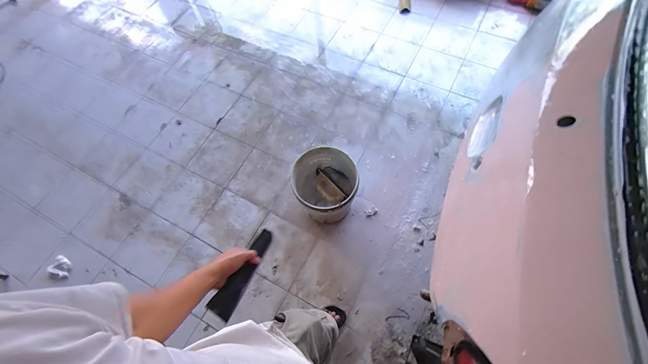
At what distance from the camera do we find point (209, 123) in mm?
1855

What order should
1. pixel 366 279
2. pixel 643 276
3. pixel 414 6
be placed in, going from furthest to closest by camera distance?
pixel 414 6 > pixel 366 279 > pixel 643 276

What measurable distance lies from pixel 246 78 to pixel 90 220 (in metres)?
1.259

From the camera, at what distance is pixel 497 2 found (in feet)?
6.902

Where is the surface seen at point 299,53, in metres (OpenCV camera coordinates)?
(-0.176, -0.909, 2.035)

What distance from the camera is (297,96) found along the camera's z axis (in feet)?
6.199

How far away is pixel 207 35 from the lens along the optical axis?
2163mm

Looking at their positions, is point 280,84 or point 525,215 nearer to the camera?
point 525,215

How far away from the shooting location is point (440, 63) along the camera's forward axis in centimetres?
188.2

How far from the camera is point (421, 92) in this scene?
1806mm

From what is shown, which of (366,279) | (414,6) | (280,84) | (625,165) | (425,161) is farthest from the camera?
(414,6)

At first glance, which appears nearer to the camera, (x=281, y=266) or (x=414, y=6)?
(x=281, y=266)

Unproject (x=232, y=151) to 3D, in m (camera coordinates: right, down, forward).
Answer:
(-0.543, -0.183, 1.716)

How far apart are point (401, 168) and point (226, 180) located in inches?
39.14

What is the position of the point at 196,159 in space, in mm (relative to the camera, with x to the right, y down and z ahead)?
(-777, -140, 1748)

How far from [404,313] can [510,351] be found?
976mm

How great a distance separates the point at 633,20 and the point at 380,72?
143.5 cm

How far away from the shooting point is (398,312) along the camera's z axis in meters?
1.311

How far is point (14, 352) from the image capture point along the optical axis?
174 mm

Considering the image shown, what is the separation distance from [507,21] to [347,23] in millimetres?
1129

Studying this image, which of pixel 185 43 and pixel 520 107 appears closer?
pixel 520 107

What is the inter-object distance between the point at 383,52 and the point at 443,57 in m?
0.394

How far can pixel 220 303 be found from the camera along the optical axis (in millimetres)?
650
